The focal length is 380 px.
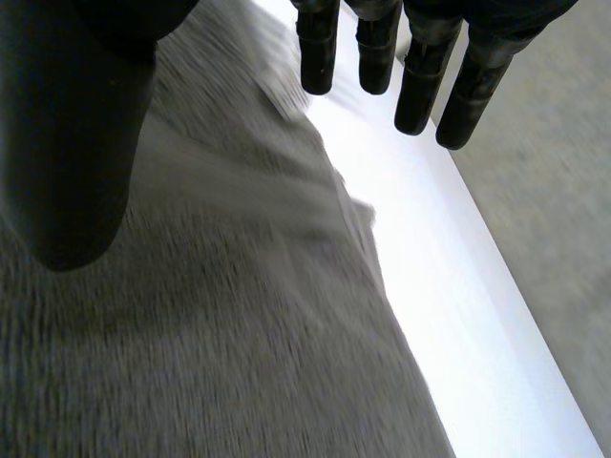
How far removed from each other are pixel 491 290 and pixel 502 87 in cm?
39.5

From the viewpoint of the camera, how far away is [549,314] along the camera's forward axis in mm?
561

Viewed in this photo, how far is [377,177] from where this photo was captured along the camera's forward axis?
40.7cm

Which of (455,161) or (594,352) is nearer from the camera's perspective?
(594,352)

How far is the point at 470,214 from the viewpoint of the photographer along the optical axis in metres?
0.60

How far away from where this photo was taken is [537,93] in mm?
625

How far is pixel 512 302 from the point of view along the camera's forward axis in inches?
20.97

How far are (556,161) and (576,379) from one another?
0.33 meters

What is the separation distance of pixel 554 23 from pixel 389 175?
1.543ft

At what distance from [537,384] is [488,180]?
0.34 m

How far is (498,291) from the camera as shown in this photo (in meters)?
0.51

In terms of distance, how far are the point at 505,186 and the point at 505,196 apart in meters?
0.02

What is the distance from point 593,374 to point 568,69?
46.6 centimetres

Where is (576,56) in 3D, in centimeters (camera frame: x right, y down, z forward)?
(43.8, -27.0, 59.5)

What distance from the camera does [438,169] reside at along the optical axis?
1.946ft

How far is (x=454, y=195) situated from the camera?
23.21 inches

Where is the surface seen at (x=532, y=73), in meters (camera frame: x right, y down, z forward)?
(0.394, -0.260, 0.638)

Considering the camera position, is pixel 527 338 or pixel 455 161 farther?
pixel 455 161

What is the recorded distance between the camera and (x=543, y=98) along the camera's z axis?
617 mm

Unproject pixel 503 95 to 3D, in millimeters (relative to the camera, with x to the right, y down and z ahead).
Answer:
(359, -232, 665)
